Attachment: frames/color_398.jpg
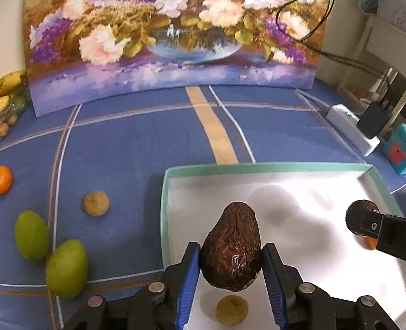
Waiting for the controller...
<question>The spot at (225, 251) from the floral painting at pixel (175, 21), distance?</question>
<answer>0.346 m</answer>
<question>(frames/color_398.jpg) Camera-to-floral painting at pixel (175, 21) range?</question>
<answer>0.287 m</answer>
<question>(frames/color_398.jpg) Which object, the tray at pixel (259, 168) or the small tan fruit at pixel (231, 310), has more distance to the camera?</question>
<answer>the tray</answer>
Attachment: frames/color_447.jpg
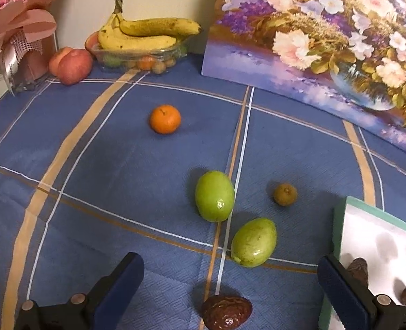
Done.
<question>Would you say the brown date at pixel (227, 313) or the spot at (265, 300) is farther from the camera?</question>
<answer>the spot at (265, 300)</answer>
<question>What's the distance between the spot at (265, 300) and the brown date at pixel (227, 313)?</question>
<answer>0.050 m</answer>
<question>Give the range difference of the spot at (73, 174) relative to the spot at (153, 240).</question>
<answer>0.035 m</answer>
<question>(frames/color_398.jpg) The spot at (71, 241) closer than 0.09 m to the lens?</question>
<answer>no</answer>
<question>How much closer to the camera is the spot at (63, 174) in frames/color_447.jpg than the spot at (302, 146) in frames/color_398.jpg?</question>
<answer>0.057 m</answer>
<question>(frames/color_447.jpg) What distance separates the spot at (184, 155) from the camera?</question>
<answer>0.252 m</answer>
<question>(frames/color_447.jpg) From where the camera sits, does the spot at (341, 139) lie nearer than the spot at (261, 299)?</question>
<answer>no</answer>
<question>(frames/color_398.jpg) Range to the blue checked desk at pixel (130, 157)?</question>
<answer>0.237 m</answer>
